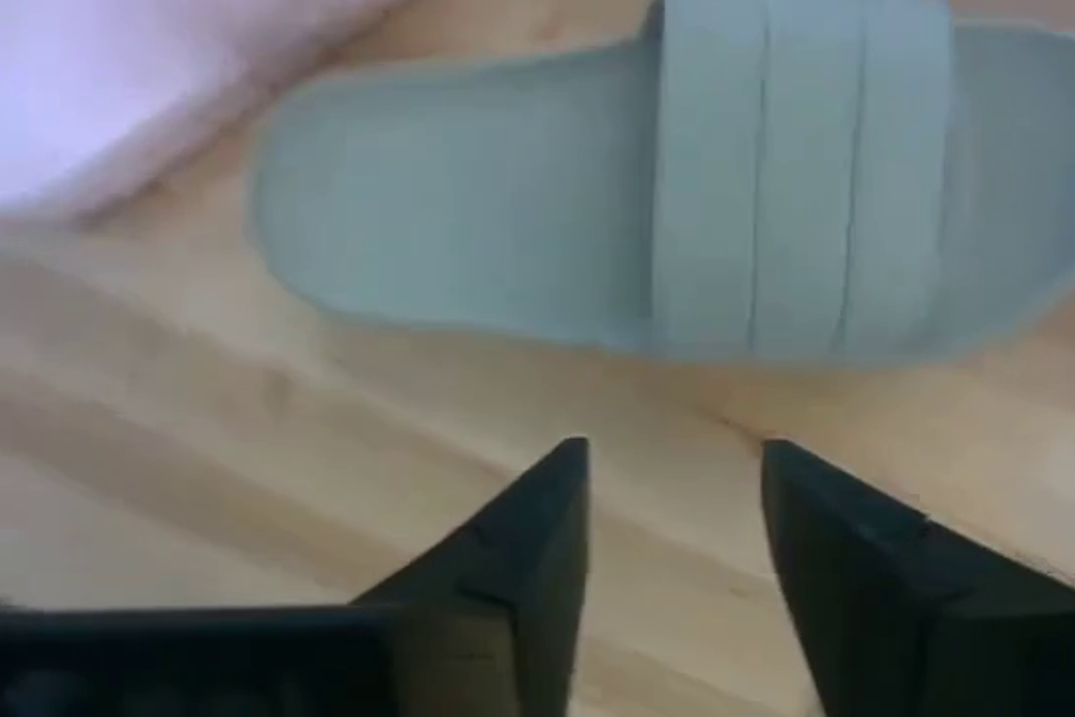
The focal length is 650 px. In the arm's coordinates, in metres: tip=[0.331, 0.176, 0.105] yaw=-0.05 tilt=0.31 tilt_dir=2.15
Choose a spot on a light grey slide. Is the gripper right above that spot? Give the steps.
Light grey slide: at (733, 180)
Where the gripper would land: (725, 377)
Gap right in the image ~ 0.003 m
Gap up in the image ~ 0.055 m
Image right, in the arm's axes = (cos(yaw), sin(yaw)) = (cos(-0.05), sin(-0.05)) = (0.999, -0.050)
Image up, in the arm's axes = (-sin(yaw), cos(yaw)) = (0.050, 0.999)
Move = gap right * image right + gap up * image up = 0.003 * (0.999, -0.050) + 0.055 * (0.050, 0.999) = (0.006, 0.055) m
Goal = tip + move = (0.331, 0.176) + (0.006, 0.055) = (0.337, 0.231) m
Length of the move = sqrt(0.006**2 + 0.055**2) = 0.055 m
Lined up (within 0.02 m)? 0.055 >= 0.02, so no
